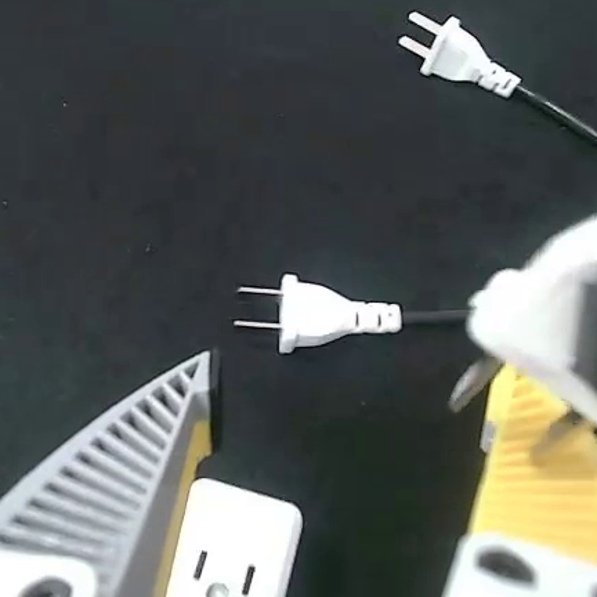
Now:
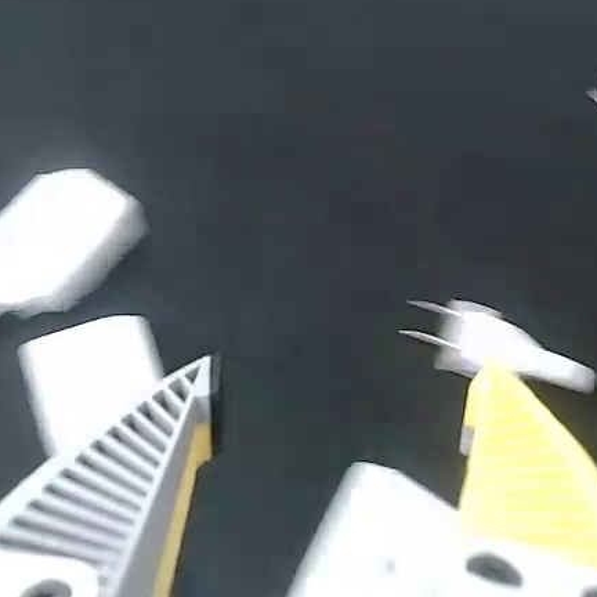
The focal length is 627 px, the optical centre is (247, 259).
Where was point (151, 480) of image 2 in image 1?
on the gripper
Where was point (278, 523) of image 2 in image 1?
hidden
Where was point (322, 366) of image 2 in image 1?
hidden
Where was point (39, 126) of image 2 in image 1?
out of view
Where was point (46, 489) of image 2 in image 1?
on the gripper
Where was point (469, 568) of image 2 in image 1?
on the gripper
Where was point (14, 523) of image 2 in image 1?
on the gripper
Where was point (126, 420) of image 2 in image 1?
on the gripper
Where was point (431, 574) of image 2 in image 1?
on the gripper
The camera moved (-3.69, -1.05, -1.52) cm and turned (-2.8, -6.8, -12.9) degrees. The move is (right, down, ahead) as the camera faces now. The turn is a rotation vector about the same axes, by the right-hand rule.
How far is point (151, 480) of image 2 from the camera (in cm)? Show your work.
Same point in image 1: it moves with the camera, so can't triangulate
Depth by eye ≈ 9.4 cm
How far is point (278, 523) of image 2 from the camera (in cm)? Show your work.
Same point in image 1: hidden, so can't triangulate
Depth by eye ≈ 20.0 cm
